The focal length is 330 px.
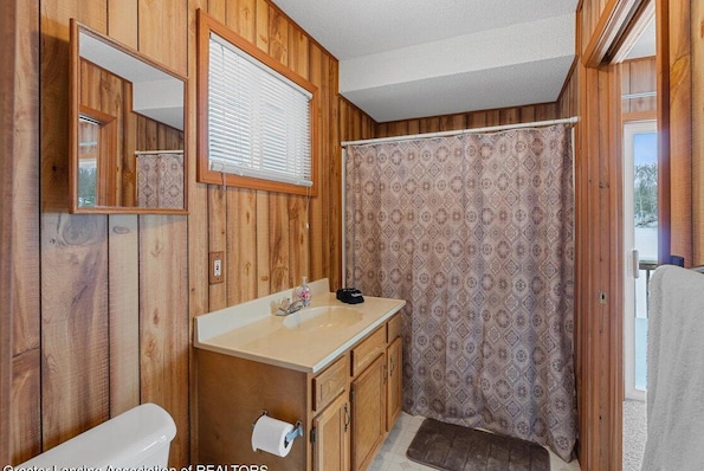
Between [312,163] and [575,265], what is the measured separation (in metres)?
1.72

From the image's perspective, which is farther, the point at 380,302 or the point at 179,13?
the point at 380,302

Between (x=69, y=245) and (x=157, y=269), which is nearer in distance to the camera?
(x=69, y=245)

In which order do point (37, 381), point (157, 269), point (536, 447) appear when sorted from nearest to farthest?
point (37, 381)
point (157, 269)
point (536, 447)

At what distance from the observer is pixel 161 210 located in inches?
48.9

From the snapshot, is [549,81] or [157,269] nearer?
[157,269]

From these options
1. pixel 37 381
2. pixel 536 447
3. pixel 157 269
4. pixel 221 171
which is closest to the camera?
pixel 37 381

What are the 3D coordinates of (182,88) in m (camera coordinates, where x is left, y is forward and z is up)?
(0.69, 1.35, 0.60)

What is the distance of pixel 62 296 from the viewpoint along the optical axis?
98cm

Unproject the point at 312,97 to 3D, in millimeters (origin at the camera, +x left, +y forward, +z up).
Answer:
(260, 2191, 904)

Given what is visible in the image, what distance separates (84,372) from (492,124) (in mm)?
2994

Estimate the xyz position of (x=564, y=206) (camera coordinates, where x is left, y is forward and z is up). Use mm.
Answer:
(-1281, 2046, 173)

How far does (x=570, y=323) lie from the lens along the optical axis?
2044 mm

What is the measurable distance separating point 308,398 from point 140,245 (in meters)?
0.84

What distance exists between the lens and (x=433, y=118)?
2.98 m

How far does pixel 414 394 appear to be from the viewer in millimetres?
2364

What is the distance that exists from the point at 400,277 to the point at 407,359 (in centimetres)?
60

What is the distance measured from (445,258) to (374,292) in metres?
0.58

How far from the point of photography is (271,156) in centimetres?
186

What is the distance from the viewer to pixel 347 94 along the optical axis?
98.4 inches

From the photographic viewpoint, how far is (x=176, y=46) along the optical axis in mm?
1346

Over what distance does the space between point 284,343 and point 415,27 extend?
197cm

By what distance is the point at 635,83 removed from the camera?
231 cm
